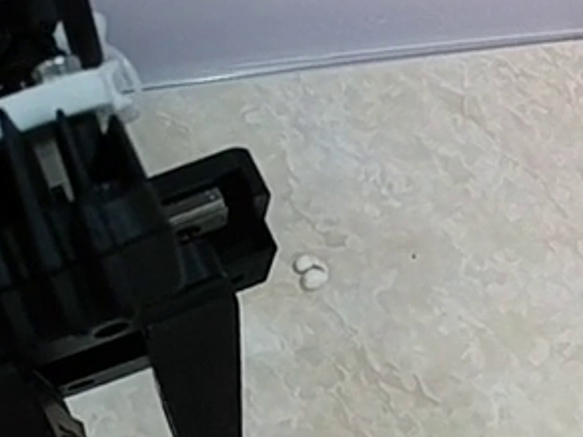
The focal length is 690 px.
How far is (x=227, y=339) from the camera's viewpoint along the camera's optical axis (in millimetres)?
138

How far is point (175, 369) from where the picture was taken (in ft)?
0.44

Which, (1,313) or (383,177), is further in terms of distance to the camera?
(383,177)

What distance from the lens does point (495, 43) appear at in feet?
2.48

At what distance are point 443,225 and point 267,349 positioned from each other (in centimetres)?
18.5

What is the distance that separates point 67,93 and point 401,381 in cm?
44.1

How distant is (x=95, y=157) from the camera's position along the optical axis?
0.239 feet

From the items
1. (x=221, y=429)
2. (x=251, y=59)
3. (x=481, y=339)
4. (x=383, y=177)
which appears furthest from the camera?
(x=251, y=59)

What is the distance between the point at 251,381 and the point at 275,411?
1.07 inches

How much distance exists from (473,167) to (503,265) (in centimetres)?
9.8

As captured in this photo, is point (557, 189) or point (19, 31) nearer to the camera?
point (19, 31)

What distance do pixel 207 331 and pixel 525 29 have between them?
0.75 meters

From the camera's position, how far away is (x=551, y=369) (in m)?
0.51

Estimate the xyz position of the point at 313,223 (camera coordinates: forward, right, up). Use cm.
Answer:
(54.3, 1.7, -0.4)

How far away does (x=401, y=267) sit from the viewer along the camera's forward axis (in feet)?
1.75

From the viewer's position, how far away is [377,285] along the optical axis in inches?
20.55

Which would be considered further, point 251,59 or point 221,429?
point 251,59

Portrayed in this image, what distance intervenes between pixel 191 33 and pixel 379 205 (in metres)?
0.24

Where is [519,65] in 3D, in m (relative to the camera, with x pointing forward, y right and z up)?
(0.688, 0.246, 0.155)

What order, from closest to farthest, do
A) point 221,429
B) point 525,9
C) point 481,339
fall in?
point 221,429, point 481,339, point 525,9

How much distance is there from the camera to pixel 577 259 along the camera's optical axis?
0.56 metres

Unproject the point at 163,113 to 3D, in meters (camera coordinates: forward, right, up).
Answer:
(0.584, -0.111, 0.092)

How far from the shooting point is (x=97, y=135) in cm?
7.5
